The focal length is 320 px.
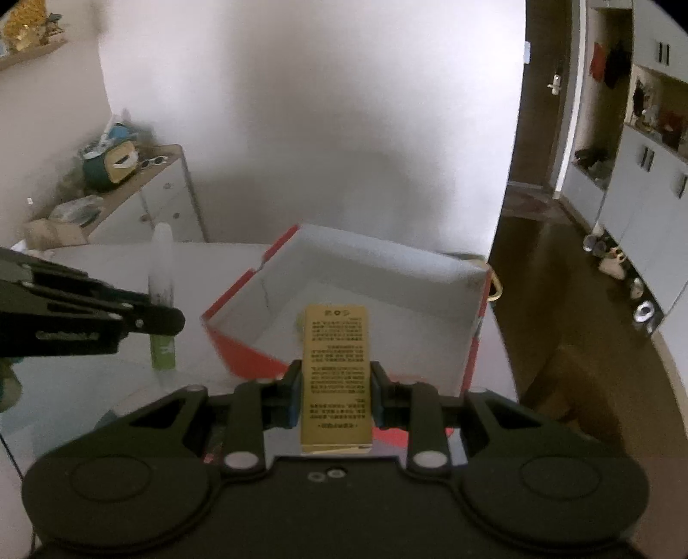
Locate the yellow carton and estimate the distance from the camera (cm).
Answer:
(336, 366), 13.3 cm

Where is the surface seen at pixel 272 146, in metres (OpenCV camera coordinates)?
(-0.236, -0.524, 1.053)

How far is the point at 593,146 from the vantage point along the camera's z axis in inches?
71.96

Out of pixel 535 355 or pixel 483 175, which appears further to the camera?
pixel 535 355

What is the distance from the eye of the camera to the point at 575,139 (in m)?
1.871

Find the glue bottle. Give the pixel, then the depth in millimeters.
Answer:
[161, 297], 175 millimeters

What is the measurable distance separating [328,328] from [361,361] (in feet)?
0.070

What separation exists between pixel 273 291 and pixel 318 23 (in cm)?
89.3

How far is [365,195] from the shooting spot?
45.39 inches

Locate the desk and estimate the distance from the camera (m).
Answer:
(86, 387), 0.358 m

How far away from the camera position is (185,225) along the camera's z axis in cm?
117.9

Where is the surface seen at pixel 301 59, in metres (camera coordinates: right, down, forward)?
(-0.120, -0.748, 0.827)

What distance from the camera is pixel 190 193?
118.2 centimetres

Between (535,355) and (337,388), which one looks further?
(535,355)

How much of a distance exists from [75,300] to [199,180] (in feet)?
4.088

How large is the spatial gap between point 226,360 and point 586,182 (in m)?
2.679

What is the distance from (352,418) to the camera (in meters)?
0.121

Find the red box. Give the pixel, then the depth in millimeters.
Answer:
(254, 357), 297 millimeters

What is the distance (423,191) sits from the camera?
1.110 m

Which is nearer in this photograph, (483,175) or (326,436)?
(326,436)

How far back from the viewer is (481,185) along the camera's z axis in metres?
1.053
